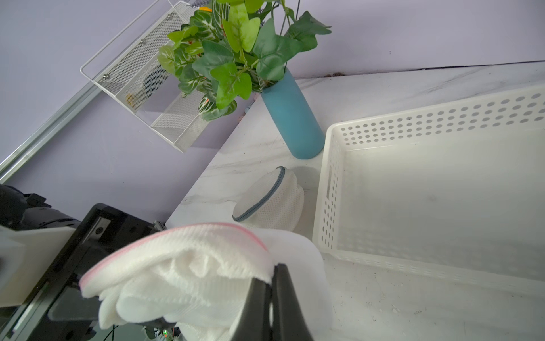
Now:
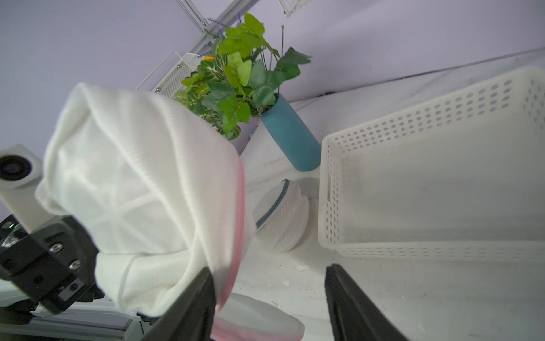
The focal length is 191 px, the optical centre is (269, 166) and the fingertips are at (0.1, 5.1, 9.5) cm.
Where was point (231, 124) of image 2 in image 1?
[226, 99]
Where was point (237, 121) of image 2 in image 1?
[235, 95]
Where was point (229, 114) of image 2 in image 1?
[225, 86]
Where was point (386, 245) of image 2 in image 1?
[386, 259]
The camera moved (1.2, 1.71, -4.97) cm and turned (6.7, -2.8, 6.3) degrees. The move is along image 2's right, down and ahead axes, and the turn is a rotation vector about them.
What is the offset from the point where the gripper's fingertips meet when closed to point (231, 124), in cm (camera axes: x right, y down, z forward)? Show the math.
Same point in image 1: (226, 99)
Lens distortion: small
With the camera's turn undone = (226, 99) rotated by (-6.7, 2.8, -6.3) degrees = (231, 128)
Disparity in y = 128 − 124 = 4 px, too small to triangulate
Estimated depth ≈ 31.8 cm
Right of the camera ≈ -6.3 cm
Down from the camera ≈ -6.4 cm
From the fingertips = (right, down, depth) − fingertips = (-6.3, -6.4, 31.8) − (0.1, 5.1, 9.5) = (-6.4, -11.5, 22.3) cm
If I closed now, would that point be between the fingertips? no
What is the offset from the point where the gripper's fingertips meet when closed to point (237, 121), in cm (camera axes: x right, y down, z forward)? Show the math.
Same point in image 1: (235, 95)
Lens distortion: small
With the camera's turn undone = (235, 95) rotated by (-6.7, 2.8, -6.3) degrees = (239, 123)
Disparity in x = 239 − 237 = 2 px, too small to triangulate
Estimated depth ≈ 31.8 cm
Right of the camera ≈ -5.2 cm
Down from the camera ≈ -7.0 cm
From the fingertips = (right, down, depth) − fingertips = (-5.2, -7.0, 31.8) − (0.1, 5.1, 9.5) = (-5.3, -12.1, 22.3) cm
If I closed now, would that point be between the fingertips? no
